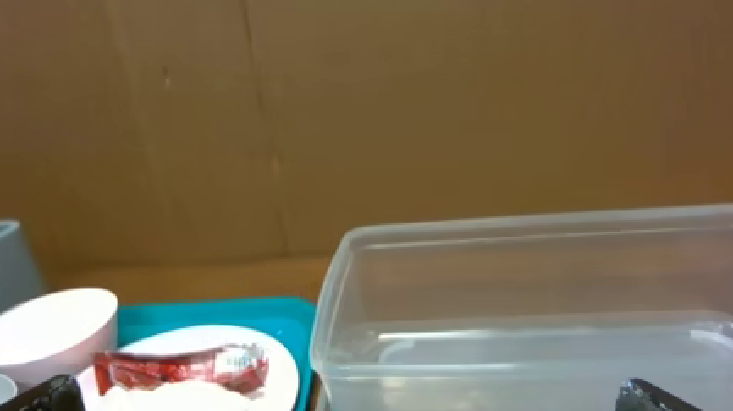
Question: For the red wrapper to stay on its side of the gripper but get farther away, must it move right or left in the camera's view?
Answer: left

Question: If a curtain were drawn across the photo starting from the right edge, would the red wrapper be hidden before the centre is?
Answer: no

